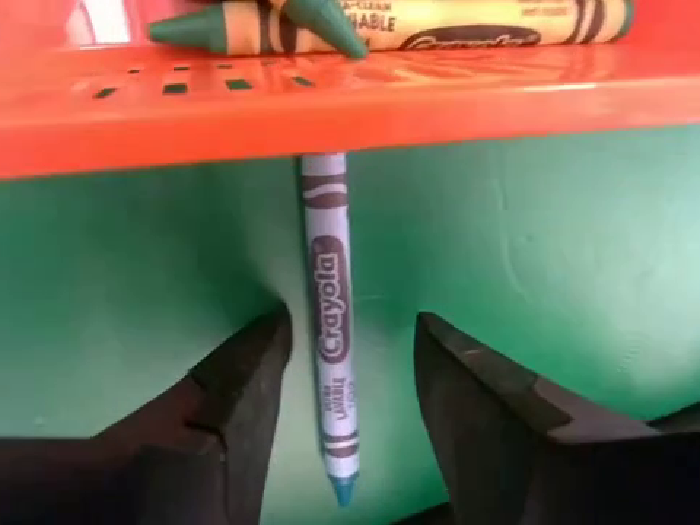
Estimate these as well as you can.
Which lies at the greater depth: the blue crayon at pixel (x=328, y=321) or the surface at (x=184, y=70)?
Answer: blue crayon at pixel (x=328, y=321)
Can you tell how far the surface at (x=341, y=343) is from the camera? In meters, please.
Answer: 0.106
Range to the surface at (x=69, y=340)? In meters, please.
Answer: 0.087
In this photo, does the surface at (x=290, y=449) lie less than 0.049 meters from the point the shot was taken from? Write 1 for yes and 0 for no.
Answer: 0
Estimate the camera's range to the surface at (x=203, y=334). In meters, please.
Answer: 0.096
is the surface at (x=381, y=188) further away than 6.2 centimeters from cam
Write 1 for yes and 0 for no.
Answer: 1
